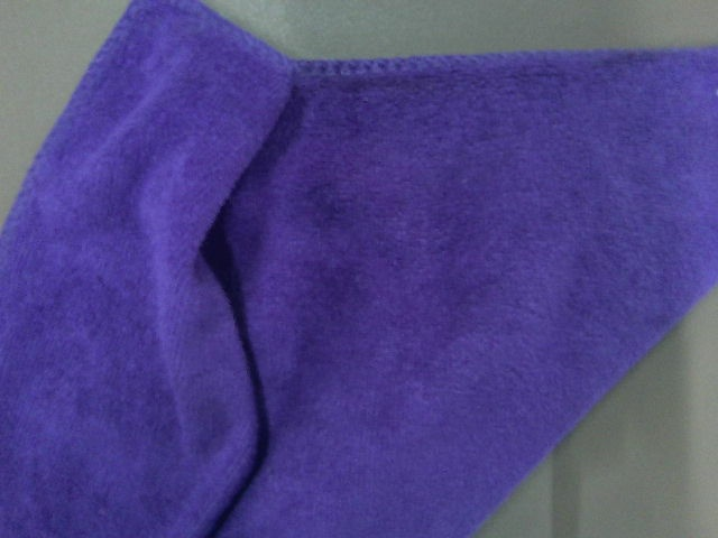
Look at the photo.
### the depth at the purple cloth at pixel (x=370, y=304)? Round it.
0.15 m

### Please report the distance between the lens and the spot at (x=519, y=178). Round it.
0.15 m

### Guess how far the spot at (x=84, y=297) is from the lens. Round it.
0.15 m

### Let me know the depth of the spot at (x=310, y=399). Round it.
0.15 m

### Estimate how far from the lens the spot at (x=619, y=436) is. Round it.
0.15 m

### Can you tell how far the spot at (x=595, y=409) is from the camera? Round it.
0.15 m

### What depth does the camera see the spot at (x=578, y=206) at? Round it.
0.14 m

